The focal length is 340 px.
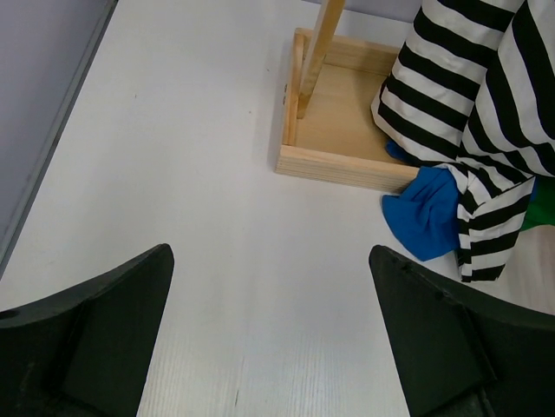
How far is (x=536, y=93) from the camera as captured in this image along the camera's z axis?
34.8cm

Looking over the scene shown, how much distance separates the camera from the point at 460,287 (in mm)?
97

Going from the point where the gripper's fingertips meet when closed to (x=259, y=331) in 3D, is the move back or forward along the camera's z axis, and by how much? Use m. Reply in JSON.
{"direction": "forward", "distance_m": 0.250}

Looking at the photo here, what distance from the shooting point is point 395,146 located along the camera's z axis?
510 millimetres

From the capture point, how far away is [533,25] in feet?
1.108

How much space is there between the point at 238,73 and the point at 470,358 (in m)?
0.541

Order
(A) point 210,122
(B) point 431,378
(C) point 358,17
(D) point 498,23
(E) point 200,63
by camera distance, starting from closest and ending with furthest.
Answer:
(B) point 431,378 < (D) point 498,23 < (A) point 210,122 < (E) point 200,63 < (C) point 358,17

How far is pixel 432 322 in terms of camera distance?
9.5 cm

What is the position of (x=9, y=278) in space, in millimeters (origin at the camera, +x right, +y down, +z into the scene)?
(-309, 76, 383)

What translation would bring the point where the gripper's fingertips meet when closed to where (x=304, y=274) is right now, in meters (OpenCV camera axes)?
(0.035, 0.061, 0.283)

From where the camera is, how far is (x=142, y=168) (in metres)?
0.457

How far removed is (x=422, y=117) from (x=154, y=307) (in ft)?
1.447

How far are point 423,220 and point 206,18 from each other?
485 millimetres

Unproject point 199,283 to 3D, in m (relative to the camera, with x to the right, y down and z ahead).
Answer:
(-0.097, 0.087, 0.410)

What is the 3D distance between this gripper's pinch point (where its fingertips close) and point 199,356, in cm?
28.6

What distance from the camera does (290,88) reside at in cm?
47.5

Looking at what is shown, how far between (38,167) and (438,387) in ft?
1.721

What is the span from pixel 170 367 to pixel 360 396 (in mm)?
219

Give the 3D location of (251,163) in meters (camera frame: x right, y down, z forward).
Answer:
(-0.039, -0.068, 0.482)

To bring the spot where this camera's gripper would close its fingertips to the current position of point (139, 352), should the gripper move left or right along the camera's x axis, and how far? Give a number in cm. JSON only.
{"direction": "left", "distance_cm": 4.5}

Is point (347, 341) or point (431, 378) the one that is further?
point (347, 341)

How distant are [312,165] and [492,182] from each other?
0.239 meters

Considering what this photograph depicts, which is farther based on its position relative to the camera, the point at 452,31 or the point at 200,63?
the point at 200,63

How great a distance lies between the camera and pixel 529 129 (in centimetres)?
35.9

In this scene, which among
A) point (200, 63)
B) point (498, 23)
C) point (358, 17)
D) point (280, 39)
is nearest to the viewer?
point (498, 23)

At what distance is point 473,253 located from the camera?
43.2cm
